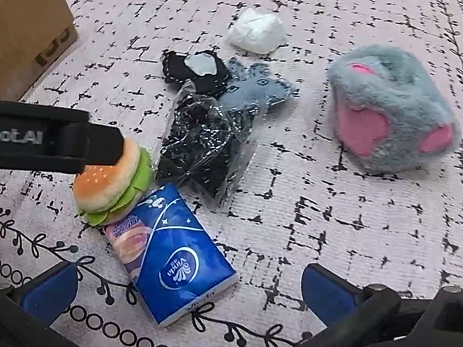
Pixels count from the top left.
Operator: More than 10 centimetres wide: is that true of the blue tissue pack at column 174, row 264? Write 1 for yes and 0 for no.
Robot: 0
